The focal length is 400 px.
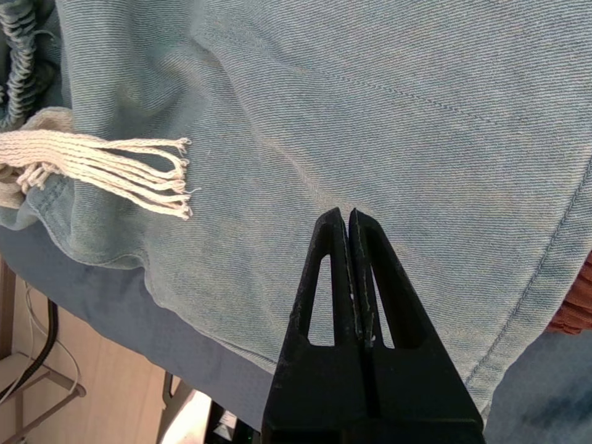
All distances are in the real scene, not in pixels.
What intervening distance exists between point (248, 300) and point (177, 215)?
0.064m

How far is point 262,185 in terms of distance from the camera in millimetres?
208

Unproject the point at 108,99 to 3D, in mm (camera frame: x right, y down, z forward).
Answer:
(-98, -64, 210)

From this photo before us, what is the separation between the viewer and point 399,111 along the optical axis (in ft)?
0.561

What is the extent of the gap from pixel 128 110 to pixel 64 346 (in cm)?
149.7

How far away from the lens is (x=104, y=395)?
1.416 m

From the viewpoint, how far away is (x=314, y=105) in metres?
0.184

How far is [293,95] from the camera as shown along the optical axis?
186 mm

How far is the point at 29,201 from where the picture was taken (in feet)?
0.846

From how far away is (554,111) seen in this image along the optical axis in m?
0.145

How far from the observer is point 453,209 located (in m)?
0.176

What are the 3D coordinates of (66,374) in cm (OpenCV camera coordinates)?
(-83.2, 55.3, 146.2)

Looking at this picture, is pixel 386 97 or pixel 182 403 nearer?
pixel 386 97

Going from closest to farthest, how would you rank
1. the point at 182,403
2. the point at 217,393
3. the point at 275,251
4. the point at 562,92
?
the point at 562,92 < the point at 275,251 < the point at 217,393 < the point at 182,403

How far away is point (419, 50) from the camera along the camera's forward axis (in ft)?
0.531

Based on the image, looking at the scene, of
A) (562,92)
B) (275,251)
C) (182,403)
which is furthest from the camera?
(182,403)

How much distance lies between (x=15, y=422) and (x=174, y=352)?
1703mm

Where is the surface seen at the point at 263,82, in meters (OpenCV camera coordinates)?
(-0.015, -0.066, 0.189)

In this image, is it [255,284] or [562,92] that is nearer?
[562,92]

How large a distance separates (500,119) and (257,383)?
0.801 feet

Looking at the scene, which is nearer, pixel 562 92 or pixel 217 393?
pixel 562 92

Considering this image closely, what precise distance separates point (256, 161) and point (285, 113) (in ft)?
0.099

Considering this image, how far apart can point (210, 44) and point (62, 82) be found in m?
0.127
